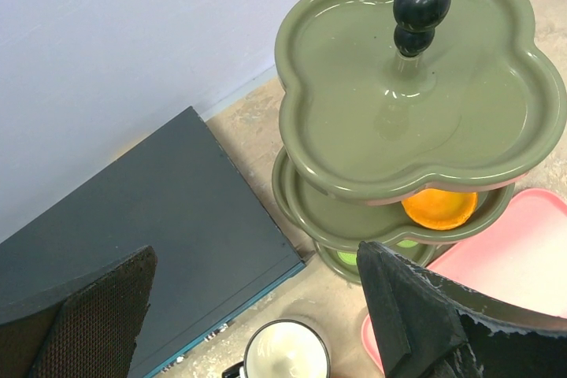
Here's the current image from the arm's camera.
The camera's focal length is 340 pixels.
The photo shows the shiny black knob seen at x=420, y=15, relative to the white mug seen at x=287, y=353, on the right.
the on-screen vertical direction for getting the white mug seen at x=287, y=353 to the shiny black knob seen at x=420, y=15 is up
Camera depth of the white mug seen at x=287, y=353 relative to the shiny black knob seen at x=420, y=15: farther.
